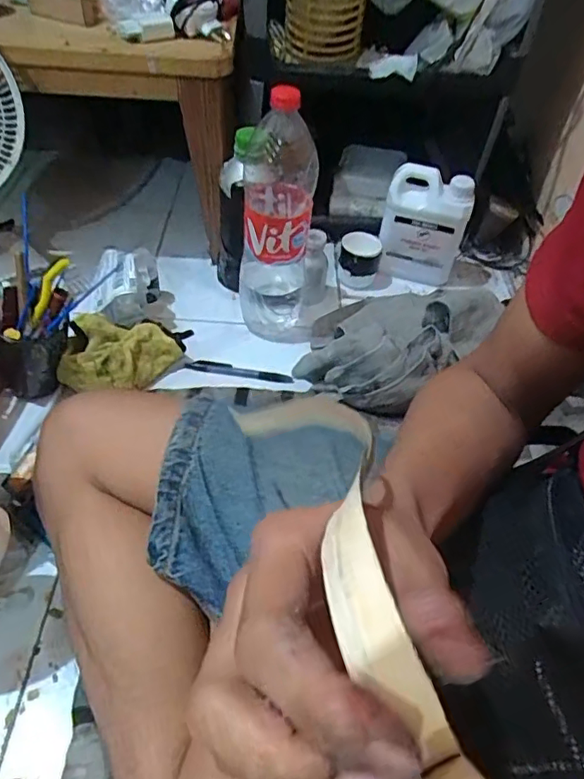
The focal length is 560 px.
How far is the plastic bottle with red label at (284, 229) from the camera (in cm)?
71.3
